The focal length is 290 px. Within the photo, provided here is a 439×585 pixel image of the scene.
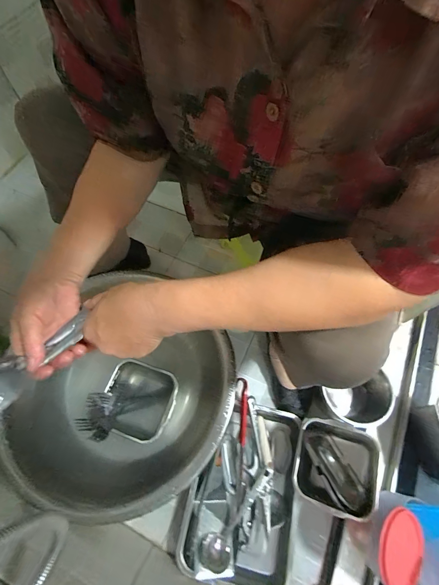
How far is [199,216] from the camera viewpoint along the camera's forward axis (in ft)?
1.639

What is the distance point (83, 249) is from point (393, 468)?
69.9cm

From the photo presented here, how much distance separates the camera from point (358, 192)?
22.1 centimetres

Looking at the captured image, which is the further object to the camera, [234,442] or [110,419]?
[234,442]

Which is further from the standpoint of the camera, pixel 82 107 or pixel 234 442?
pixel 234 442

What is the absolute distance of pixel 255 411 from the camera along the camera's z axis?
62.5 centimetres

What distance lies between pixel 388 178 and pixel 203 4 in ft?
0.521

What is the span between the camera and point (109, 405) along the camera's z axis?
0.569 metres

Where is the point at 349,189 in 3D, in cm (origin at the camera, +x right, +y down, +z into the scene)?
(10.3, -8.1, 22.4)

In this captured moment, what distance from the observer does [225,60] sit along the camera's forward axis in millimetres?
200

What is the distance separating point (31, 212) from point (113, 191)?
0.794m

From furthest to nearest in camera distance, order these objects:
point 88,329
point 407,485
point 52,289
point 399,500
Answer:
point 407,485
point 399,500
point 52,289
point 88,329

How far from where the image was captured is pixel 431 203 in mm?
169

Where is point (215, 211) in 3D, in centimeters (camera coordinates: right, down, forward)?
(-0.6, -13.1, 45.6)

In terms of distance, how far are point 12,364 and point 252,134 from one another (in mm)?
350

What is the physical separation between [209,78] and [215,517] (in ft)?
2.368

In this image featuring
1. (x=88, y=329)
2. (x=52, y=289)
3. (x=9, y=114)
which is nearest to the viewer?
(x=88, y=329)

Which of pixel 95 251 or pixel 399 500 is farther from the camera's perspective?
pixel 399 500

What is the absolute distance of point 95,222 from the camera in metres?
0.367

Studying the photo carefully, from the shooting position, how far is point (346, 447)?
2.008 feet

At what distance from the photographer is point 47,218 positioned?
39.71 inches

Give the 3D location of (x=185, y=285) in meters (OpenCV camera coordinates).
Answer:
(-0.032, -0.007, 0.265)

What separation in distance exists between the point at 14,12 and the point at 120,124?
98.5cm
